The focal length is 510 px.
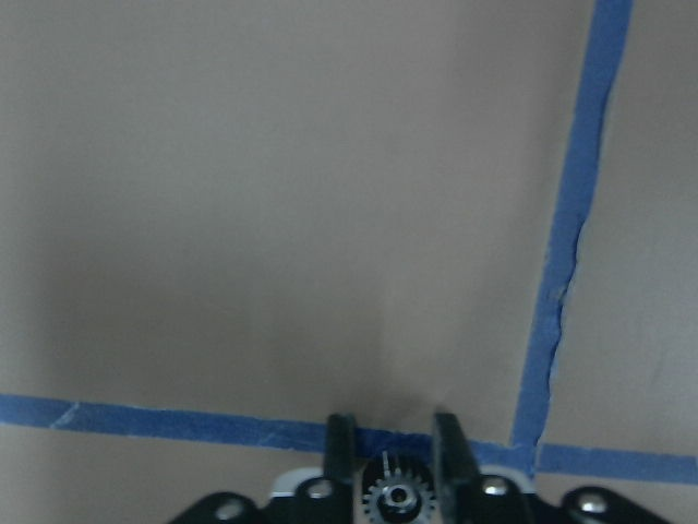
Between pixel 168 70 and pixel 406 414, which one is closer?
pixel 168 70

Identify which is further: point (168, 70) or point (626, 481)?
point (626, 481)

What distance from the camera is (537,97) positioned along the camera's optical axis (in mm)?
134

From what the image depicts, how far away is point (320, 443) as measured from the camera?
0.155 m

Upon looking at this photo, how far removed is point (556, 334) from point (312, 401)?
0.246 ft

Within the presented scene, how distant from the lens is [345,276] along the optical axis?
5.69 inches

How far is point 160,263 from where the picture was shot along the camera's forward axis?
0.471 ft

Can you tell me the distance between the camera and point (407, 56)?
13.2cm

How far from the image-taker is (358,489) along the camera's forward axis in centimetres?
15.7

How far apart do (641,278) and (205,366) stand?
12.9 cm

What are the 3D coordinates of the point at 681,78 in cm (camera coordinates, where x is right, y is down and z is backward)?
(8.7, -4.9, -13.3)

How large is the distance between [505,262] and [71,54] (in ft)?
0.425

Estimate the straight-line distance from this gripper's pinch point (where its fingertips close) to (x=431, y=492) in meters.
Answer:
0.019

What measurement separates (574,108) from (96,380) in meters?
0.156

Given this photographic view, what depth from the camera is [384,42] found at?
0.131 m

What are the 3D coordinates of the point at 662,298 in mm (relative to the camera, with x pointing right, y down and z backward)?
(90, 10, -146)

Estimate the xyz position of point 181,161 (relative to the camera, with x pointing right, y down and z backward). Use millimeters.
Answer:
(-46, -28, -138)

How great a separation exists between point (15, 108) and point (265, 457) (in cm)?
12.2

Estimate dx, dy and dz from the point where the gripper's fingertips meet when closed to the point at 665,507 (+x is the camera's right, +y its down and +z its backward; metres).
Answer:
(0.088, 0.020, 0.000)

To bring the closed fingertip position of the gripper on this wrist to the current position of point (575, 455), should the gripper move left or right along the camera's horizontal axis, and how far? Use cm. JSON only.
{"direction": "right", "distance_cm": 5.7}

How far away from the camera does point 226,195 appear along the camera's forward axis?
0.140 m

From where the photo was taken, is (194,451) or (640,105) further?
(194,451)

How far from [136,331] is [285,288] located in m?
0.046

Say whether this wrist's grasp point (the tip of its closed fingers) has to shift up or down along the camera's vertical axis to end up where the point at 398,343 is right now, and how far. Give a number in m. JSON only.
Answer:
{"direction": "up", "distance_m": 0.034}

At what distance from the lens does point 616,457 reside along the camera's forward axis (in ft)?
0.514
